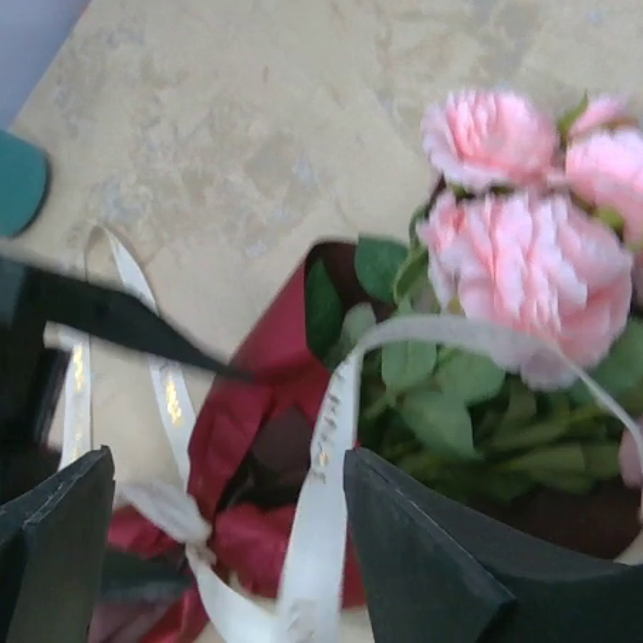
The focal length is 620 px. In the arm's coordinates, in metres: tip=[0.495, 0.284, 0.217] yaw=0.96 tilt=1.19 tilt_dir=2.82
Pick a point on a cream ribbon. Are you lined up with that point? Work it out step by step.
Cream ribbon: pixel (171, 500)
Where the gripper would land, going straight down: (466, 499)
Error right in the picture ≈ -0.155 m
Error up in the picture ≈ 0.005 m
Picture right, in the arm's axes = (cos(yaw), sin(yaw)) = (cos(0.96), sin(0.96)) = (0.574, 0.819)
Picture up, in the arm's axes = (-sin(yaw), cos(yaw)) = (-0.819, 0.574)
Move = error right × picture right + error up × picture up = -0.155 × (0.574, 0.819) + 0.005 × (-0.819, 0.574) = (-0.093, -0.124) m
Goal = tip + move = (0.495, 0.284) + (-0.093, -0.124) = (0.402, 0.160) m
Length of the move = √((-0.093)² + (-0.124)²) = 0.155 m
Lined up (within 0.02 m)? 0.155 ≥ 0.02, so no
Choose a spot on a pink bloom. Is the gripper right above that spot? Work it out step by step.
Pink bloom: pixel (530, 266)
Where the gripper would land, going straight down: (466, 499)
Error right in the picture ≈ 0.060 m
Error up in the picture ≈ 0.073 m
Picture right, in the arm's axes = (cos(yaw), sin(yaw)) = (cos(0.96), sin(0.96)) = (0.574, 0.819)
Picture up, in the arm's axes = (-sin(yaw), cos(yaw)) = (-0.819, 0.574)
Move = error right × picture right + error up × picture up = 0.060 × (0.574, 0.819) + 0.073 × (-0.819, 0.574) = (-0.025, 0.091) m
Goal = tip + move = (0.495, 0.284) + (-0.025, 0.091) = (0.470, 0.375) m
Length of the move = √((-0.025)² + 0.091²) = 0.094 m
Lined up (within 0.02 m)? 0.094 ≥ 0.02, so no
